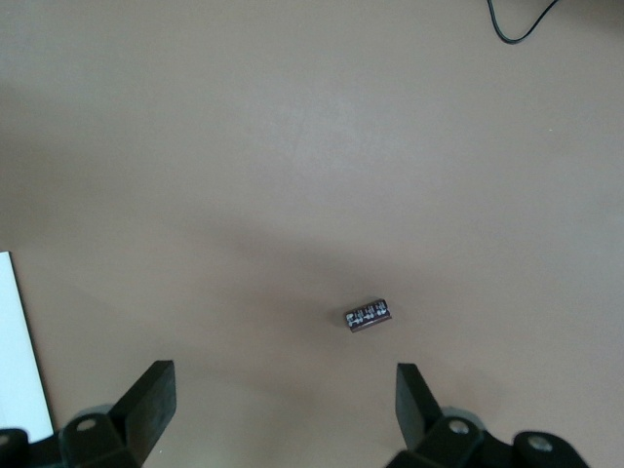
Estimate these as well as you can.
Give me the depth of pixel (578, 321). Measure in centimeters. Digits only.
55.3
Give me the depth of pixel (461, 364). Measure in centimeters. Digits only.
56.8
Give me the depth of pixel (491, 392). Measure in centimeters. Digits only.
57.3
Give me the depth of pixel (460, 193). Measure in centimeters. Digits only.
53.3
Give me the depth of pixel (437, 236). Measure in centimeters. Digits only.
54.3
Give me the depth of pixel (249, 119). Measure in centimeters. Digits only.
52.9
